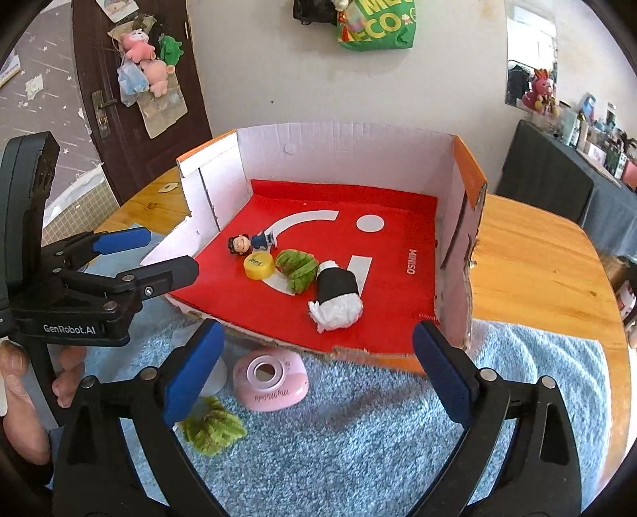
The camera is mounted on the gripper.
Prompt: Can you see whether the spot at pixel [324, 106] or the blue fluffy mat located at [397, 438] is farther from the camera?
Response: The spot at pixel [324, 106]

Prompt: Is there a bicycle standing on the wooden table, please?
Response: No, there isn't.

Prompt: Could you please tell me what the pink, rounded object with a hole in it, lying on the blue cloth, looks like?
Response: A tape dispenser

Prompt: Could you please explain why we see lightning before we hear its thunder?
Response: Light travels far faster than sound, so the flash reaches us first.

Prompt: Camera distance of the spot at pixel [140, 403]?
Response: 49 millimeters

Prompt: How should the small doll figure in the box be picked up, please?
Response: Grip it gently around its body and lift it straight up, without squeezing too hard.

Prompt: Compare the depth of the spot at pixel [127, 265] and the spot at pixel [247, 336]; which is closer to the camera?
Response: The spot at pixel [247, 336]

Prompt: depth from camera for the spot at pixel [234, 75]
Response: 1112 millimeters

